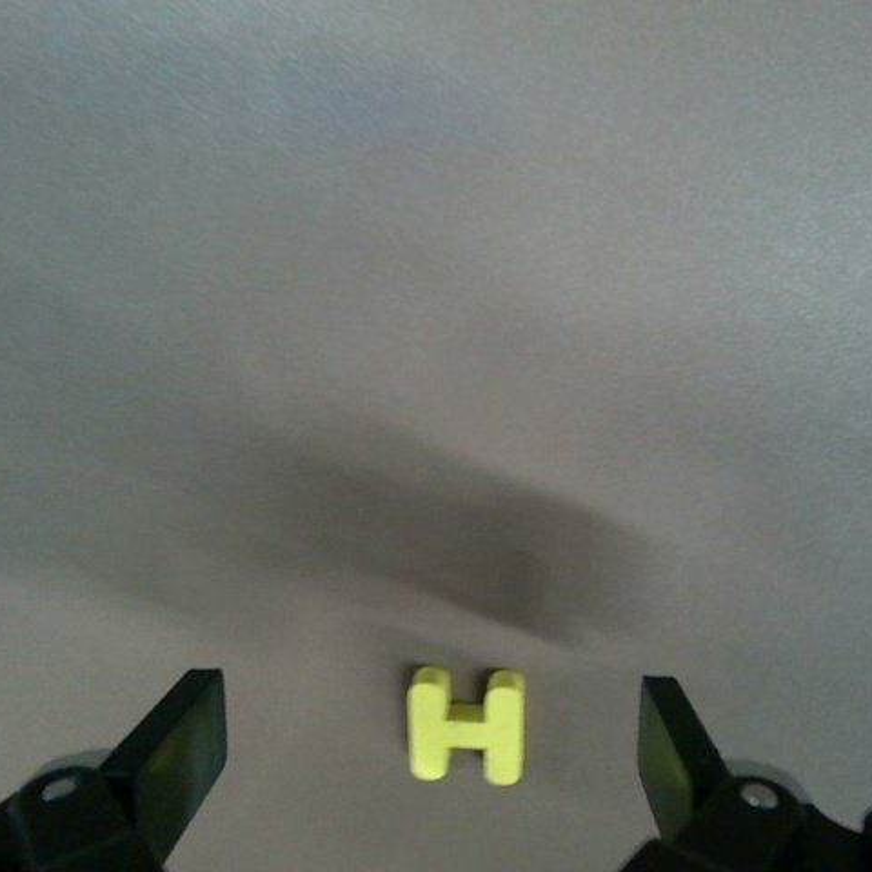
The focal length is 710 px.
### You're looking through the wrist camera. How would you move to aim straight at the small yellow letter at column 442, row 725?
0.0 inches right, 0.5 inches down.

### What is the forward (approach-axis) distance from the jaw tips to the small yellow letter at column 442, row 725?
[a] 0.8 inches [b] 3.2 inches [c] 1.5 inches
a

